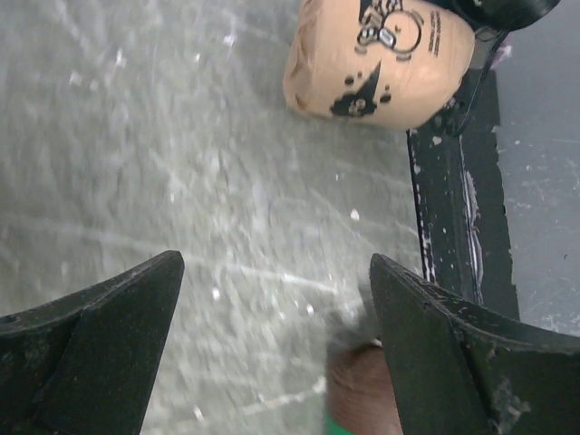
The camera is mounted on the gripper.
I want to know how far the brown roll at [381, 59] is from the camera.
about 0.275 metres
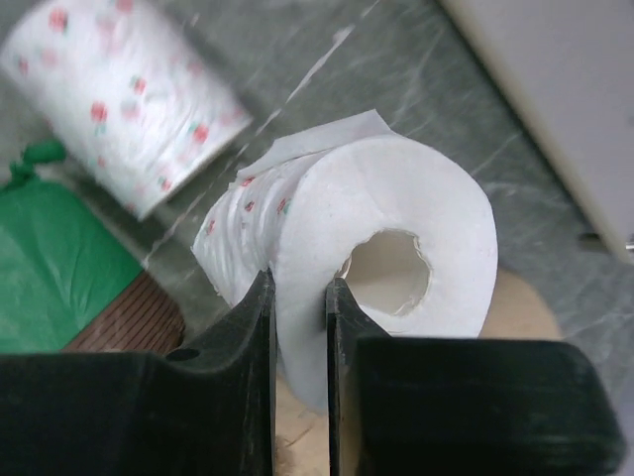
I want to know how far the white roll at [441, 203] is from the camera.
about 0.159 metres
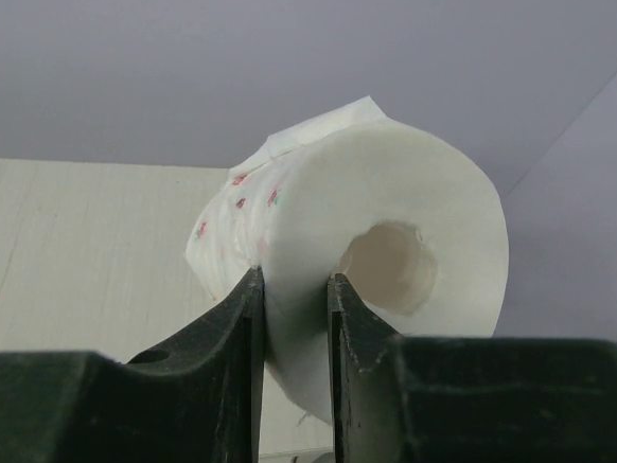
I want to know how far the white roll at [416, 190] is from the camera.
about 0.153 metres
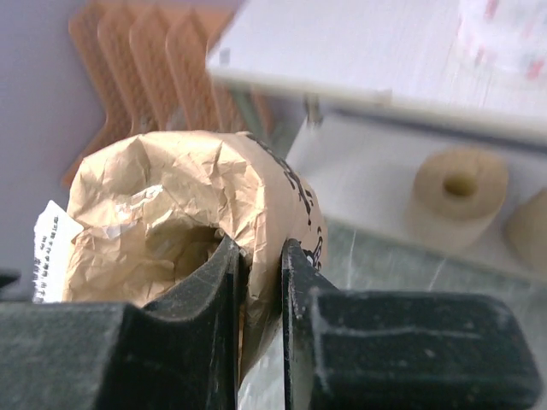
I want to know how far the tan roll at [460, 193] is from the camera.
about 0.422 metres
